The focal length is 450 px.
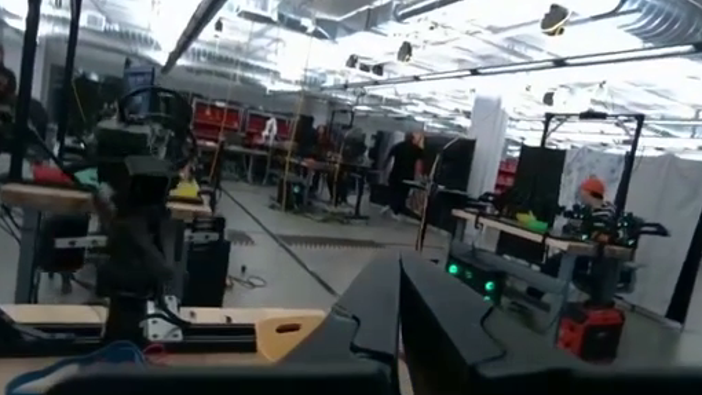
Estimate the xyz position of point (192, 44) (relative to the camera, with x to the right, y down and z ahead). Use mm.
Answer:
(-1775, -1704, 4980)

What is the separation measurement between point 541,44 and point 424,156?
67.96 inches

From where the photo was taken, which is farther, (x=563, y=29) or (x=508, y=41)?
(x=508, y=41)

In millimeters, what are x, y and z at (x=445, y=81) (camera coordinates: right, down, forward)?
(1149, -1411, 5484)

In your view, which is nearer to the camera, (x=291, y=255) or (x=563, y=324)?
(x=563, y=324)

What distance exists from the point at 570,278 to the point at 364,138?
306.1 centimetres

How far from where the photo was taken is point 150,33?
4754 mm

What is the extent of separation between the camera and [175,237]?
529 millimetres

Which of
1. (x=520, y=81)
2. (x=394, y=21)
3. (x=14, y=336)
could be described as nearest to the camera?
(x=14, y=336)

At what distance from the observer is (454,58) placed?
5.43 metres

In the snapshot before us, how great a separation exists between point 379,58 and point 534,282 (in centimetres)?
331.5

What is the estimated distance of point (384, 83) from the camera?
5.53 metres

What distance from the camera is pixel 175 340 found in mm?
716

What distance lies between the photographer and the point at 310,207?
5.57 meters

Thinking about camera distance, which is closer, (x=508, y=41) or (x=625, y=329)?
(x=625, y=329)

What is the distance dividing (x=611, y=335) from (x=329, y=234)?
10.073 feet

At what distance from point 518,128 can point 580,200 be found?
1.53 m

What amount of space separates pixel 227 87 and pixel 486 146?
9.898 feet

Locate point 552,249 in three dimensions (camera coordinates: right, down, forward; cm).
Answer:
(151.0, 39.2, 335.7)

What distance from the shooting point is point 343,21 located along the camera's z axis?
5.29 meters

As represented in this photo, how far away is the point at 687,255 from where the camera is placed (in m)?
3.95

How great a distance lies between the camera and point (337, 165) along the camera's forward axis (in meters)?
5.57

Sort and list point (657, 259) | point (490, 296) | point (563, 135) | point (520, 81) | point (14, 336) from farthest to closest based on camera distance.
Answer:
point (520, 81) → point (657, 259) → point (563, 135) → point (490, 296) → point (14, 336)
